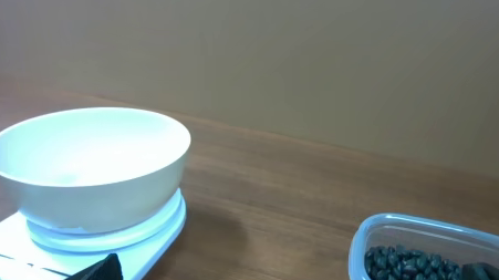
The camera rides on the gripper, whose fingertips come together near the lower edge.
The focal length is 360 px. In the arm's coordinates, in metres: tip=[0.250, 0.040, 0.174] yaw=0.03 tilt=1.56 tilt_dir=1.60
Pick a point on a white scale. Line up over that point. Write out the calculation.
White scale: pixel (20, 257)
Going straight down, the gripper lands: below the picture
Error right in the picture ≈ -0.213 m
Error up in the picture ≈ 0.158 m
Picture right, in the arm's axes = (cos(yaw), sin(yaw)) = (cos(0.03), sin(0.03)) = (1.000, 0.030)
Picture up, in the arm's axes = (-sin(yaw), cos(yaw)) = (-0.030, 1.000)
Move = error right * picture right + error up * picture up = -0.213 * (1.000, 0.030) + 0.158 * (-0.030, 1.000) = (-0.218, 0.152) m
Goal = tip + move = (0.250, 0.040) + (-0.218, 0.152) = (0.032, 0.192) m
Distance to move = sqrt((-0.218)^2 + 0.152^2) = 0.266 m
Lined up before moving (within 0.02 m)? 0.266 >= 0.02, so no
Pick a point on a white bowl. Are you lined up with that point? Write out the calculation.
White bowl: pixel (84, 164)
Going straight down, the gripper lands: below the picture
Error right in the picture ≈ -0.218 m
Error up in the picture ≈ 0.274 m
Picture right, in the arm's axes = (cos(yaw), sin(yaw)) = (cos(0.03), sin(0.03)) = (1.000, 0.030)
Picture up, in the arm's axes = (-sin(yaw), cos(yaw)) = (-0.030, 1.000)
Move = error right * picture right + error up * picture up = -0.218 * (1.000, 0.030) + 0.274 * (-0.030, 1.000) = (-0.226, 0.267) m
Goal = tip + move = (0.250, 0.040) + (-0.226, 0.267) = (0.024, 0.307) m
Distance to move = sqrt((-0.226)^2 + 0.267^2) = 0.350 m
Lined up (within 0.02 m)? 0.350 >= 0.02, so no
